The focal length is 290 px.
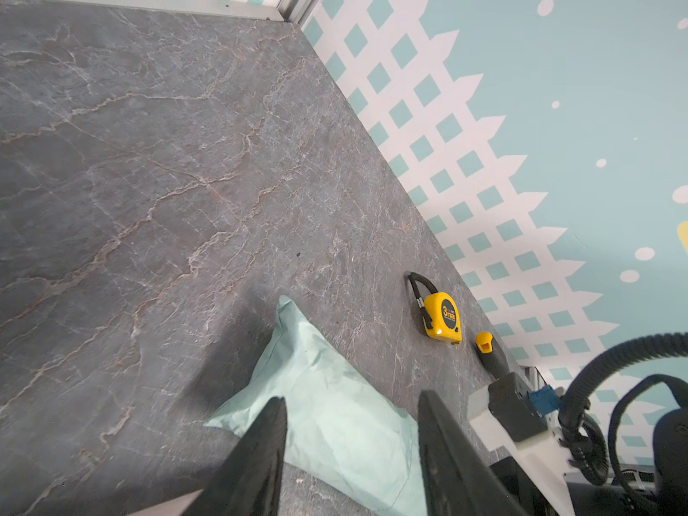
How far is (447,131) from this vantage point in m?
0.432

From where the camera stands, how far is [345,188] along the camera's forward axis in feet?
1.149

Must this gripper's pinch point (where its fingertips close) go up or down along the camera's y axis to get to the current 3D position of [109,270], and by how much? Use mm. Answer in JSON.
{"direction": "up", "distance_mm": 41}

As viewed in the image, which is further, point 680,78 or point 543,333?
point 543,333

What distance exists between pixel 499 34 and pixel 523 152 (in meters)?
0.145

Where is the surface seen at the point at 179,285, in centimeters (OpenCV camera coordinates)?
(-10.7, 1.6, 19.0)

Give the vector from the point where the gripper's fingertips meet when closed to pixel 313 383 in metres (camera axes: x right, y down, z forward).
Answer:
(-0.021, 0.025, 0.087)

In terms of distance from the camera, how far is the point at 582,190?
1.276 ft

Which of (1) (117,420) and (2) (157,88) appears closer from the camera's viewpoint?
(1) (117,420)

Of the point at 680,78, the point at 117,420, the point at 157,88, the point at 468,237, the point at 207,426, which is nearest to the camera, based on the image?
the point at 117,420

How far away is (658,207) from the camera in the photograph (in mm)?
360

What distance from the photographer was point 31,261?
5.85 inches

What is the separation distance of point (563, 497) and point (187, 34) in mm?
482

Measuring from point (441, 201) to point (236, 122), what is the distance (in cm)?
35.0

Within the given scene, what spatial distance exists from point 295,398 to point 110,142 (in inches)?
7.70

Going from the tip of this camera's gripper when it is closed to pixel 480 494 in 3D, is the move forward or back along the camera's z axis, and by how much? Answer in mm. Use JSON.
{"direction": "back", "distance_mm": 42}

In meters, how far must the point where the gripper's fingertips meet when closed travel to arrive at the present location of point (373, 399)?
0.127

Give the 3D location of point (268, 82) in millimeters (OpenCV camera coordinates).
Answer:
(-84, -185, 322)

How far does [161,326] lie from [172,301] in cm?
1.6

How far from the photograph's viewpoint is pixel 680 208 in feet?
1.151

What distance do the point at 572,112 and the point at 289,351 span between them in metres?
0.430

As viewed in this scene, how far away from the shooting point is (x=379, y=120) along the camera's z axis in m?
0.474

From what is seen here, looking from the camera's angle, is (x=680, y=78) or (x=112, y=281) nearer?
(x=112, y=281)

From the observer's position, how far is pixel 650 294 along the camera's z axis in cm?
41.2

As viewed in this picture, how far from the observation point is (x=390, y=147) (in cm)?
48.8

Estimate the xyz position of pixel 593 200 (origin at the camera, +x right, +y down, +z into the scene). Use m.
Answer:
(0.345, -0.074, 0.389)

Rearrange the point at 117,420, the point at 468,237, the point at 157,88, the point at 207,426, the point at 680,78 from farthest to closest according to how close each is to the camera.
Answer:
the point at 468,237, the point at 680,78, the point at 157,88, the point at 207,426, the point at 117,420
